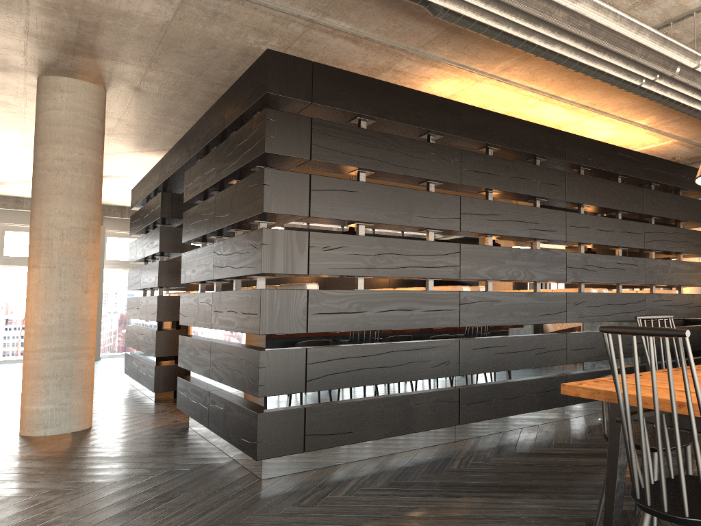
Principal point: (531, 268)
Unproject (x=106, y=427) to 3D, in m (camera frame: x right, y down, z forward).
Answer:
(-3.80, 1.43, 5.11)

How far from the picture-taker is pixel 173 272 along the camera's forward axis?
6.40 metres

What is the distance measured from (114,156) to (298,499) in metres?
6.84

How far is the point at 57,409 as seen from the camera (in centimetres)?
486

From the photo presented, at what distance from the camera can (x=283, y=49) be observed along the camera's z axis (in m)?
4.48

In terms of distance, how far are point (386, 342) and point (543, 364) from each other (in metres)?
1.55

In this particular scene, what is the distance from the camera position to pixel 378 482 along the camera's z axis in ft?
11.5

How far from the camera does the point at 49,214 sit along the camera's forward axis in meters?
4.91

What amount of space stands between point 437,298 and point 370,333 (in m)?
0.59

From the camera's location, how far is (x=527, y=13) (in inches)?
124

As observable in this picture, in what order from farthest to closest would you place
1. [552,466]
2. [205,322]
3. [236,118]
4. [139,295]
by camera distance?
1. [139,295]
2. [205,322]
3. [236,118]
4. [552,466]

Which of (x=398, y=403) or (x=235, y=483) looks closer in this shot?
(x=235, y=483)

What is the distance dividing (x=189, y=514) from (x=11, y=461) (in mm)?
2125

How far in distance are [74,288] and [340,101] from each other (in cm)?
314

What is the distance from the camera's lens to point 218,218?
442 cm

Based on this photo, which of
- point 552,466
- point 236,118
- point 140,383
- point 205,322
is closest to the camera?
point 552,466

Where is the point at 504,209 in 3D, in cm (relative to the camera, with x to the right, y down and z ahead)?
(-23, -51, 492)

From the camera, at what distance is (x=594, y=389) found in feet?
6.87

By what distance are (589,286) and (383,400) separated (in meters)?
4.81

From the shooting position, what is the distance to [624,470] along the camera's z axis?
7.67 ft

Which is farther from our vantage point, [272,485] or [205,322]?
[205,322]

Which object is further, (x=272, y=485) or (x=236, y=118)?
(x=236, y=118)

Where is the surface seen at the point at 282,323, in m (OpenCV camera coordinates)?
(-1.59, 0.35, 3.65)
